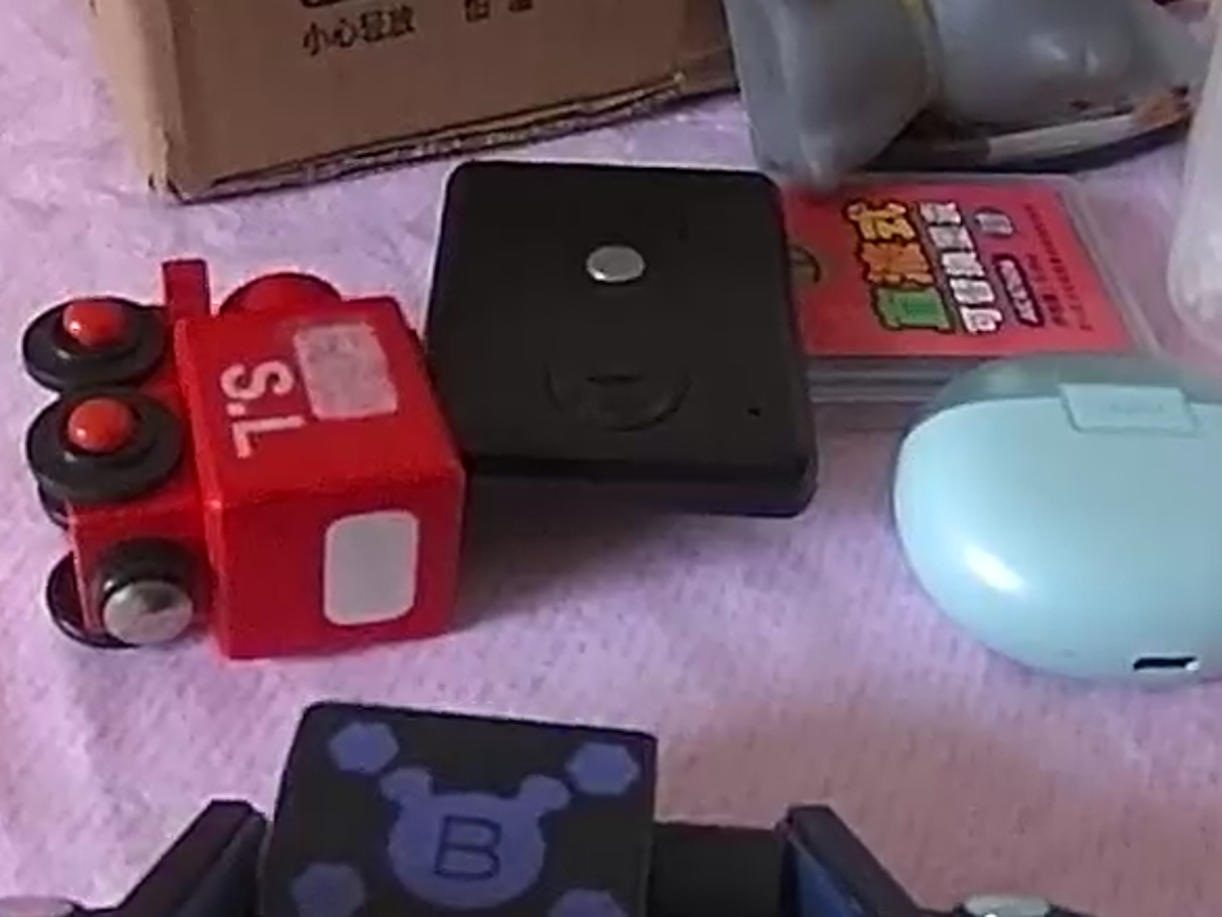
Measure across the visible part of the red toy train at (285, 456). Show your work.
True size: about 4.9 cm
Opposite edges: (28, 462), (457, 453)
Size in the image = sqrt((457 - 28)^2 + (462 - 453)^2) = 429 px
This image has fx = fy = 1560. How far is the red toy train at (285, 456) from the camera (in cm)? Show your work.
Distance = focal length * true size / size in the image = 1560 * 4.9 / 429 = 17.8 cm
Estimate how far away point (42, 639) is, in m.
0.19
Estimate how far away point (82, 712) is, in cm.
18.2
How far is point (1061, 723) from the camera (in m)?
0.18
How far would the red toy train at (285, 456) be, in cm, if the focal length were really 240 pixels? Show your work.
Distance = focal length * true size / size in the image = 240 * 4.9 / 429 = 2.7 cm
